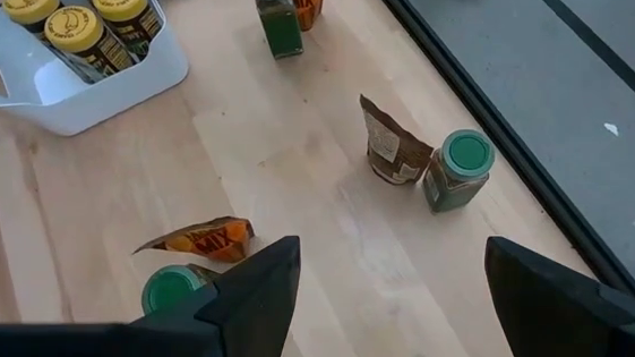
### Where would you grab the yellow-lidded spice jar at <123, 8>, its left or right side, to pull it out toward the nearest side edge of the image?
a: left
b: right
a

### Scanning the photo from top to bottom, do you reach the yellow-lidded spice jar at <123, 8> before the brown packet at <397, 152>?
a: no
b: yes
b

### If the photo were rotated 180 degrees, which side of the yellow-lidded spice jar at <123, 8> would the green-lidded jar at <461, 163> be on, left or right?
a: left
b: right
a

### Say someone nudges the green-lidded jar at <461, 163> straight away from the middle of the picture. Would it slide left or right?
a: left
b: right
b

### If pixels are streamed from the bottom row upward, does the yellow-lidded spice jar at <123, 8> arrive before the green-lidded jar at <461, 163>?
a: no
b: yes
a

